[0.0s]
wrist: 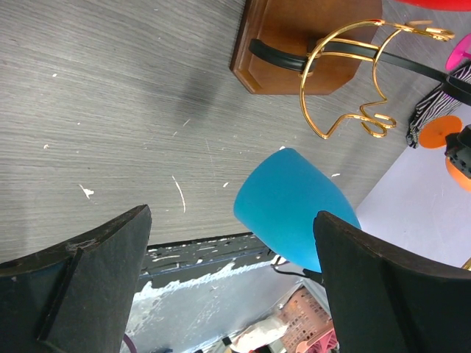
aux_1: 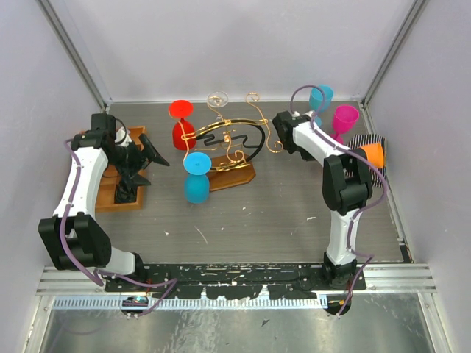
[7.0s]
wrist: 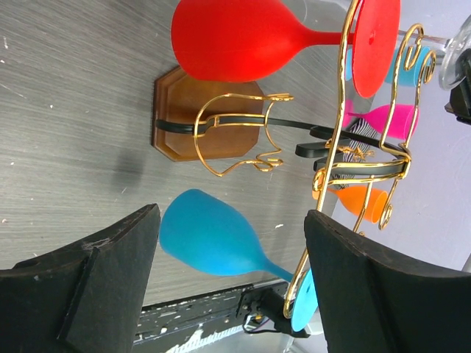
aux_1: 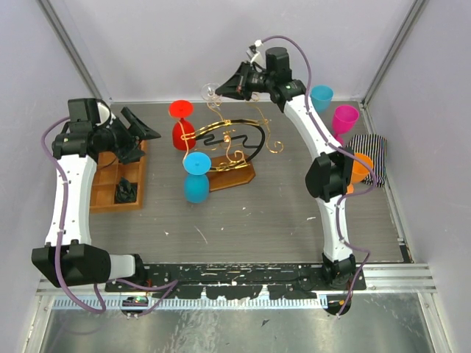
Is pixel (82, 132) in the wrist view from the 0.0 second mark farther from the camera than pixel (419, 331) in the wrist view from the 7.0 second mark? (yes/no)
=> Yes
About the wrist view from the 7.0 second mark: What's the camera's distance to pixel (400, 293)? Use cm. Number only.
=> 6.4
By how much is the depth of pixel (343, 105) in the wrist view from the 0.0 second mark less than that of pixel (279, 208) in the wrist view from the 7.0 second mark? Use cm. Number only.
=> 21.6
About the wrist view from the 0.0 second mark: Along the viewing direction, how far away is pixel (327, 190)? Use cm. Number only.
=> 23.0
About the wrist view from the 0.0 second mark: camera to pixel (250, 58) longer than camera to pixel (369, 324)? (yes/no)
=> Yes
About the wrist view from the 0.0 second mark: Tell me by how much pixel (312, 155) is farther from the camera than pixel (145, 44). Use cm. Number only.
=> 27.9
